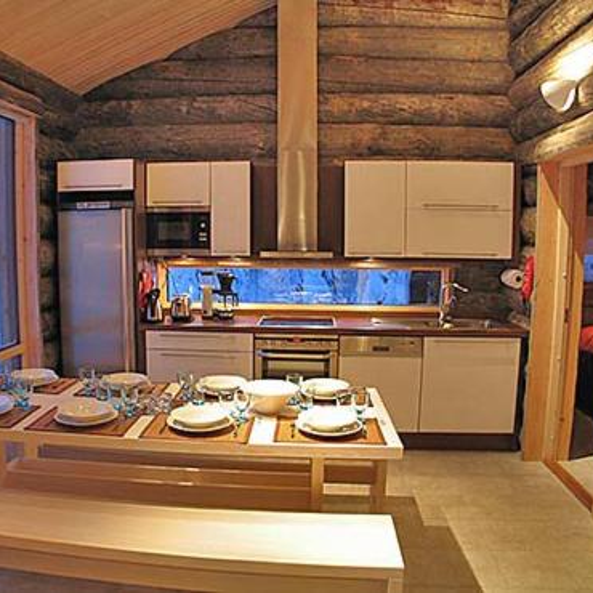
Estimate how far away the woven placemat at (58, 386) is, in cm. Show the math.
Endpoints: (36, 393), (76, 379)
True span ≈ 22.9 cm
Apparent span = √((76 - 36)² + (393 - 379)²) = 42 px
Focal length ≈ 570 px
Depth = focal length · true span / apparent span = 570 · 22.9 / 42 = 310.8 cm
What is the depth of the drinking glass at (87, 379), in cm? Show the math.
Endpoints: (88, 366), (87, 396)
True span ≈ 16.0 cm
Apparent span = √((88 - 87)² + (396 - 366)²) = 30 px
Depth = focal length · true span / apparent span = 570 · 16.0 / 30 = 304.0 cm
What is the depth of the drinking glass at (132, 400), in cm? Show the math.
Endpoints: (130, 388), (131, 417)
True span ≈ 13.4 cm
Apparent span = √((131 - 130)² + (417 - 388)²) = 29 px
Depth = focal length · true span / apparent span = 570 · 13.4 / 29 = 263.4 cm
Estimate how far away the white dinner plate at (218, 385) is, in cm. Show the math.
Endpoints: (196, 383), (246, 383)
True span ≈ 25.0 cm
Apparent span = 246 - 196 = 50 px
Depth = focal length · true span / apparent span = 570 · 25.0 / 50 = 285.0 cm
